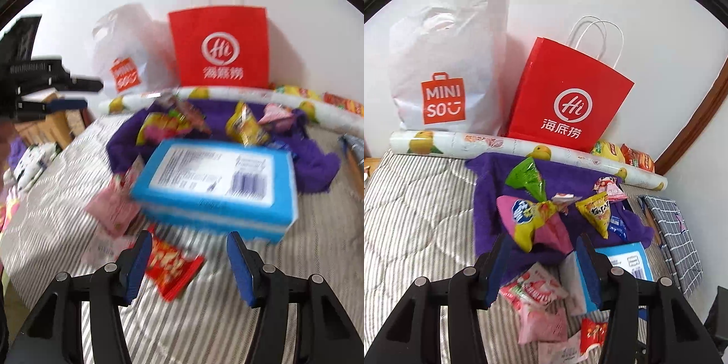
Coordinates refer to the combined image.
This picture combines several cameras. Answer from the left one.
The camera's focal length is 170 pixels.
<question>Tell me how far it is between the red packet at (172, 269) and the blue box at (213, 179).
A: 6.3 inches
B: 2.0 inches
C: 3.6 inches
D: 1.1 inches</question>
<answer>C: 3.6 inches</answer>
<question>Tell me how far it is between pixel (222, 86) and pixel (308, 90).
A: 5.1 inches
B: 14.4 inches
C: 7.2 inches
D: 10.2 inches</question>
<answer>D: 10.2 inches</answer>
<question>Tell me how far it is between pixel (140, 156) and pixel (314, 203).
A: 1.0 inches
B: 10.0 inches
C: 4.6 inches
D: 2.1 inches</question>
<answer>B: 10.0 inches</answer>
<question>Tell me how far it is between pixel (194, 89) and pixel (69, 280).
A: 4.3 inches
B: 2.2 inches
C: 16.0 inches
D: 8.3 inches</question>
<answer>C: 16.0 inches</answer>
